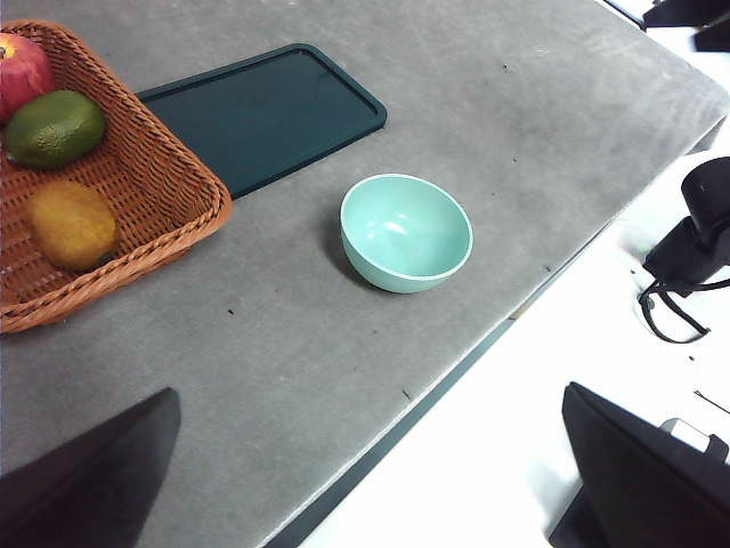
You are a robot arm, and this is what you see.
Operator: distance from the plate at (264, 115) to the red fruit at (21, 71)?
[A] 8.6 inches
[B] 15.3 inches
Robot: [A] 8.6 inches
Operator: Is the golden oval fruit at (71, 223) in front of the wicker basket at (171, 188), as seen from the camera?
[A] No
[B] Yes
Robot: [B] Yes
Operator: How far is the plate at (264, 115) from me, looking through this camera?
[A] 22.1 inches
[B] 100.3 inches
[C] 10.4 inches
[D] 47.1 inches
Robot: [A] 22.1 inches
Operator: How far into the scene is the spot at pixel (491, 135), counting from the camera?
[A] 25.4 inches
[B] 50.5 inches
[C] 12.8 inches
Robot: [A] 25.4 inches
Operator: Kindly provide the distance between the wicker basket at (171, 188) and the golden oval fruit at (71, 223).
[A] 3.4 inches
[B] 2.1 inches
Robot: [A] 3.4 inches
